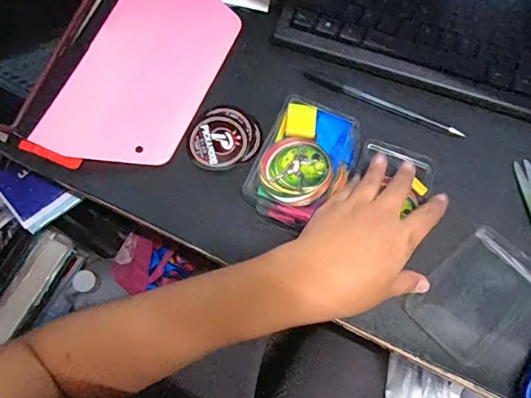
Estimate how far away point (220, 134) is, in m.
0.404
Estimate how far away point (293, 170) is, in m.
0.377
